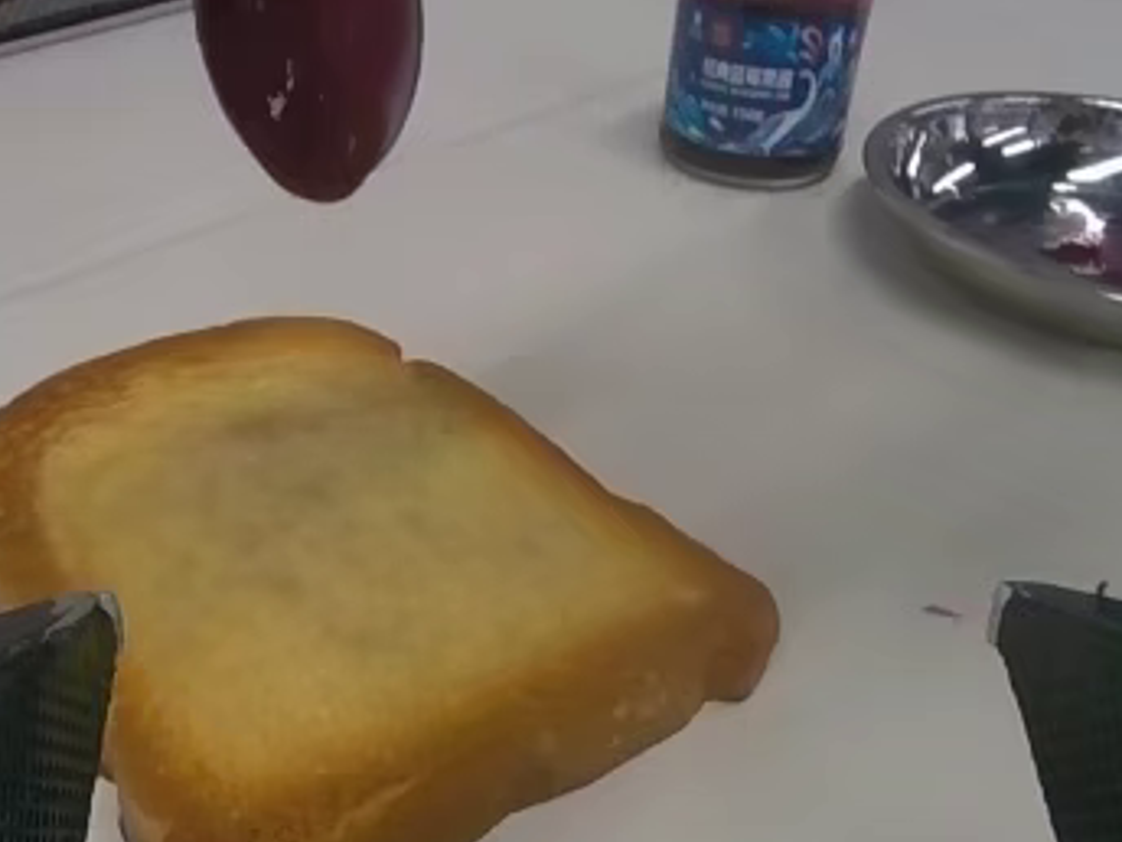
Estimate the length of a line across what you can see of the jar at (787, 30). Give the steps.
Actual span ≈ 5.6 cm
Edge pixels: (676, 16), (863, 41)
Span in the image = √((863 - 676)² + (41 - 16)²) = 189 px
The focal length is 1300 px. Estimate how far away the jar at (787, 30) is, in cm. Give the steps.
Depth = focal length × actual span / span in the image = 1300 × 5.6 / 189 = 38.5 cm
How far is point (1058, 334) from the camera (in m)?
0.334
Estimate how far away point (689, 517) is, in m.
0.272
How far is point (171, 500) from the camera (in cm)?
23.3
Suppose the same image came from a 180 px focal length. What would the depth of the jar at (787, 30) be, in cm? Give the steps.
Depth = focal length × actual span / span in the image = 180 × 5.6 / 189 = 5.3 cm
